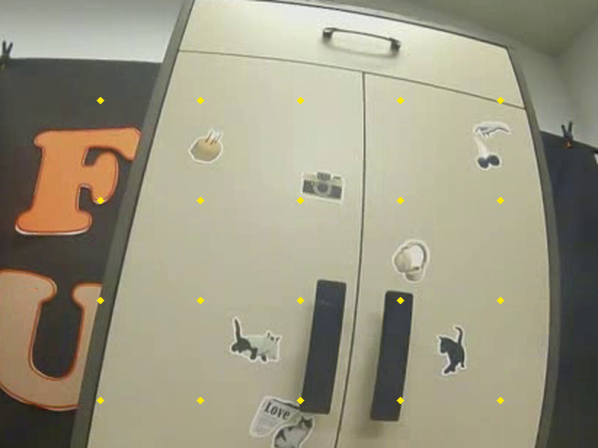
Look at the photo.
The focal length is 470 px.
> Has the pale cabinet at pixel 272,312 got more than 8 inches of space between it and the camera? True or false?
true
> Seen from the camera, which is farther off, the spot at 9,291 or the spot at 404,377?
My answer is the spot at 9,291.
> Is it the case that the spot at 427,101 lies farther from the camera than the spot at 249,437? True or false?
true
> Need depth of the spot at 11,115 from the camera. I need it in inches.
38.1 inches, roughly.
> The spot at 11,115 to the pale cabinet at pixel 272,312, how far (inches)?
Approximately 37.1 inches.
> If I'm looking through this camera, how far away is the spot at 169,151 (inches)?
That's 20.2 inches.
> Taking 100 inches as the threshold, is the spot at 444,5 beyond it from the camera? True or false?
false
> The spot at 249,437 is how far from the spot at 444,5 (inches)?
That's roughly 85.0 inches.
